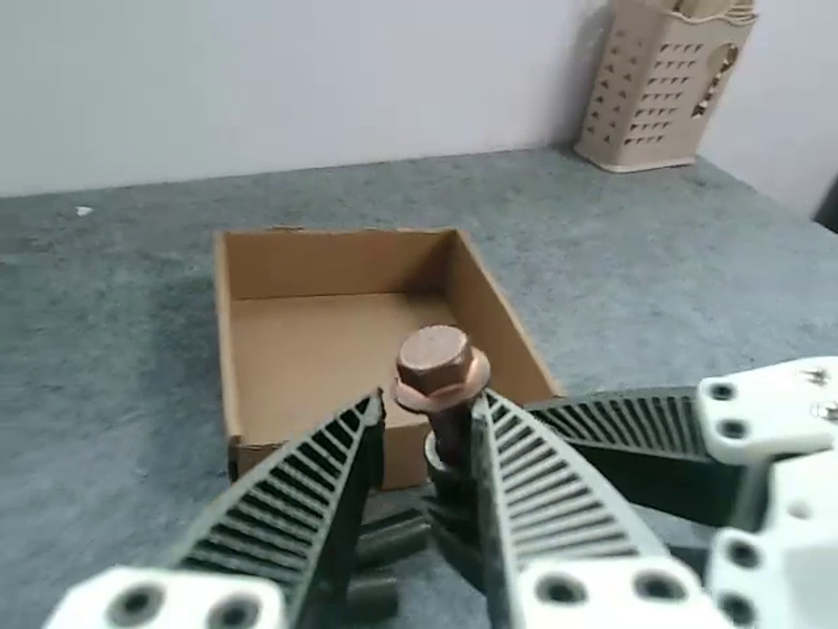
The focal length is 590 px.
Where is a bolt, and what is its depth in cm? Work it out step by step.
Pixel: (440, 370)
Edge pixels: (395, 381), (471, 401)
Apparent size = √((471 - 395)² + (401 - 381)²) = 79 px
Actual size ≈ 1.6 cm
Depth = focal length · actual size / apparent size = 590 · 1.6 / 79 = 11.9 cm
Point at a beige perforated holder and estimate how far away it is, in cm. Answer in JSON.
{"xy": [668, 62], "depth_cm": 59.9}
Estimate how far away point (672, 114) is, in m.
0.65
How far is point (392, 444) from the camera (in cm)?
26.5
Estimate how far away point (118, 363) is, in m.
0.32
